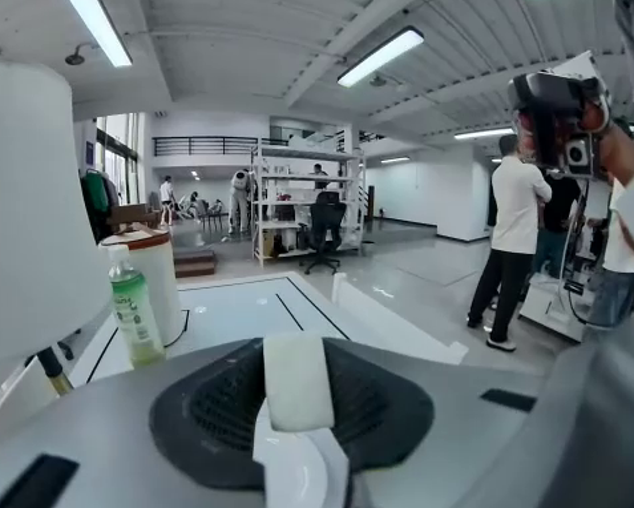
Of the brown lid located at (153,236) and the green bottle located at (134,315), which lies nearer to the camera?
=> The green bottle.
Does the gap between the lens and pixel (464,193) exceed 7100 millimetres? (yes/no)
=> No.
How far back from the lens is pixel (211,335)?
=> 37.0 centimetres.
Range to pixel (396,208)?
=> 674.7 centimetres.
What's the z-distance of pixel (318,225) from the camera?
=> 276.9 centimetres.
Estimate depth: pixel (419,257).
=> 407.4 centimetres.
